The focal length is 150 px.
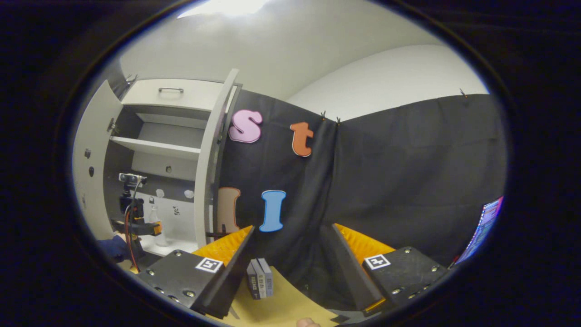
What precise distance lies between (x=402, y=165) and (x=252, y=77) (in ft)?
6.807

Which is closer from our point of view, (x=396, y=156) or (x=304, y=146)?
(x=396, y=156)

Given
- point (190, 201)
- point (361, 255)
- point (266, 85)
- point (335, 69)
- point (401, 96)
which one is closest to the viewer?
point (361, 255)

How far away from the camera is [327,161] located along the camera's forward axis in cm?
95.5

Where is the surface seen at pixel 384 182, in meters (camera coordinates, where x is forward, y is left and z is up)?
(0.668, -0.524, -0.103)

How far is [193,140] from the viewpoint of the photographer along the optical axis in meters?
0.619

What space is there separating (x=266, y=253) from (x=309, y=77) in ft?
7.325

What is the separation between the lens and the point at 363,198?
2.421 feet

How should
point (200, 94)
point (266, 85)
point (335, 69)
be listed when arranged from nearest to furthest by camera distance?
point (200, 94)
point (335, 69)
point (266, 85)

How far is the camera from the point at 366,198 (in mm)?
723

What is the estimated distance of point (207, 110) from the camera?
40.4cm

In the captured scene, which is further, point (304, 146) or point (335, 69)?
point (335, 69)

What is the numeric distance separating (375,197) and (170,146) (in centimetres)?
97.3

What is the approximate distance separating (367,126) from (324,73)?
1.270m

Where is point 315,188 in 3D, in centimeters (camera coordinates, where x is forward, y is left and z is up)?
(89.8, -16.4, -16.5)

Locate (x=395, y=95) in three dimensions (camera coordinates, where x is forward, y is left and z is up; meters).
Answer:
(0.778, -0.830, 0.632)

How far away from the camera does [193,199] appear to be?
62.1 centimetres

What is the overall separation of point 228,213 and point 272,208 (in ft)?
0.840

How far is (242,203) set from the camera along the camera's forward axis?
746 mm

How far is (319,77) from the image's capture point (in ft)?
5.263

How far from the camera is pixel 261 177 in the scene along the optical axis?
0.798 m

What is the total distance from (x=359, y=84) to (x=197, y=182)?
1.545 meters

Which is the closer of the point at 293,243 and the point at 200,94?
the point at 200,94
